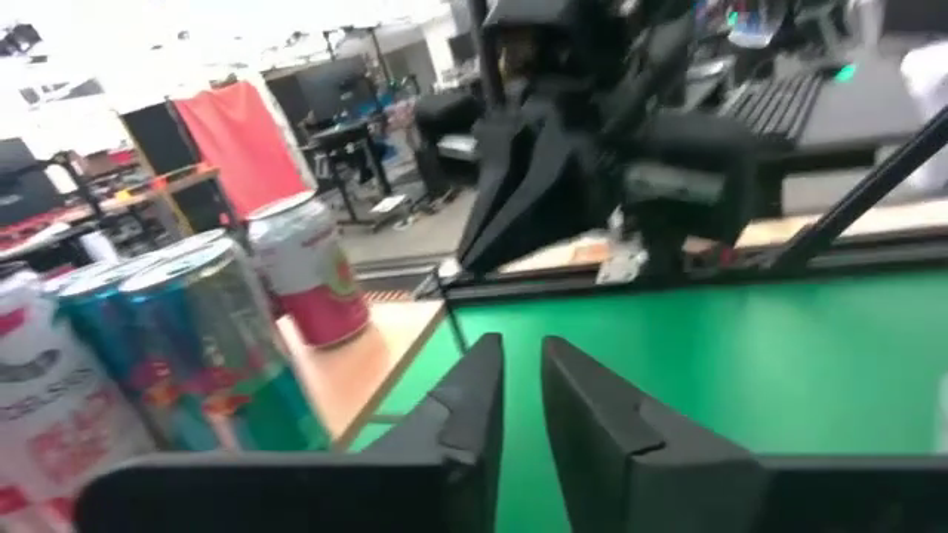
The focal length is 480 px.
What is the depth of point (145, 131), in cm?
409.9
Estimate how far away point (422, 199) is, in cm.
447.3
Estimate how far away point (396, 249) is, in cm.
372.1
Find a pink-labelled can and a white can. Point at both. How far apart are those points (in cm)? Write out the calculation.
Pink-labelled can: pixel (304, 267), depth ≈ 37.2 cm
White can: pixel (70, 424), depth ≈ 23.5 cm
Offset across the image ≈ 10.4 cm
Depth offset = 37.2 - 23.5 = 13.7 cm
Straight-line distance = √(offset across the image² + depth offset²) = √(10.4² + 13.7²) = 17.2 cm
